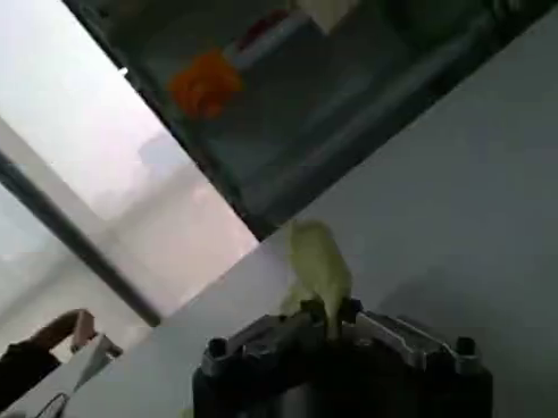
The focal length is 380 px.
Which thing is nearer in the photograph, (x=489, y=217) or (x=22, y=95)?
(x=489, y=217)

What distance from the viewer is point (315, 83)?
145.5cm

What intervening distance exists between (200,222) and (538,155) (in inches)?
58.84

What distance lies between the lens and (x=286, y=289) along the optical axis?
1.420ft

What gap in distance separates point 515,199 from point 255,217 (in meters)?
0.90

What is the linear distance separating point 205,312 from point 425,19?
130.2cm

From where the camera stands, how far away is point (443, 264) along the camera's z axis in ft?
0.95

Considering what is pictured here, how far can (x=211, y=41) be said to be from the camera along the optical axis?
4.606 feet

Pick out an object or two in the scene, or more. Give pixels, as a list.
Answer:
- yellow-green cloth (319,266)

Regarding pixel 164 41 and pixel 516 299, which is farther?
pixel 164 41

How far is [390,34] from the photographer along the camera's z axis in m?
1.46

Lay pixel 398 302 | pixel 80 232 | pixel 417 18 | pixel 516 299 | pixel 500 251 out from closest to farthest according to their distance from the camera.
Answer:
pixel 516 299
pixel 500 251
pixel 398 302
pixel 417 18
pixel 80 232

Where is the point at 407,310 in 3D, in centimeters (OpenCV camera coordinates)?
(9.7, 7.7, 27.5)

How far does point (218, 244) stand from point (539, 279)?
1581 millimetres

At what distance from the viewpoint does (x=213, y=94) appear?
1048mm

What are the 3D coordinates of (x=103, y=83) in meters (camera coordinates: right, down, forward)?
(-0.685, -0.494, 1.529)

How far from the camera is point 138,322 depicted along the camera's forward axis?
1802 mm

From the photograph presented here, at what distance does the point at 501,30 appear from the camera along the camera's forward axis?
1062 millimetres
